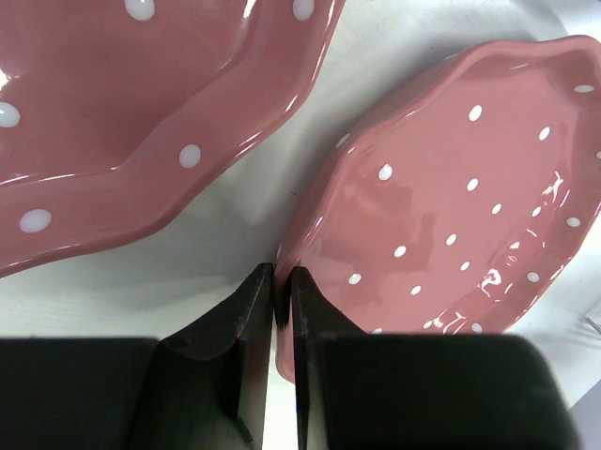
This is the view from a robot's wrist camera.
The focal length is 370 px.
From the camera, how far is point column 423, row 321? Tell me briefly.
About 214 mm from the camera.

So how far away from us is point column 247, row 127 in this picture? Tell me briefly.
About 94 mm from the camera.

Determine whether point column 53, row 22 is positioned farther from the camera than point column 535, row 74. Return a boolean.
False

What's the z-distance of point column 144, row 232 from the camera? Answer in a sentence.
That's 94 mm.

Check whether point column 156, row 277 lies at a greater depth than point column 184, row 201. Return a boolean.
True

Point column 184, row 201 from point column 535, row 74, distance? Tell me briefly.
Straight line: 140 mm.

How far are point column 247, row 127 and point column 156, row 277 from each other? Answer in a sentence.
It's about 68 mm.

